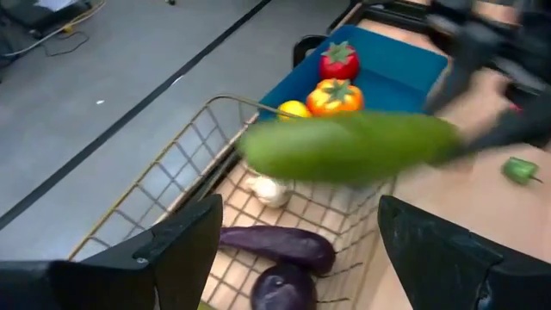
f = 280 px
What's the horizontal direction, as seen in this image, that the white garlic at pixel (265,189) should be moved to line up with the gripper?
right
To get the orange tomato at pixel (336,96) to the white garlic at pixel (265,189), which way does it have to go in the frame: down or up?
down
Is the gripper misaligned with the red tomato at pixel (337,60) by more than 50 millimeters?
yes
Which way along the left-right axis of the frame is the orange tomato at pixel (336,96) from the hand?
right
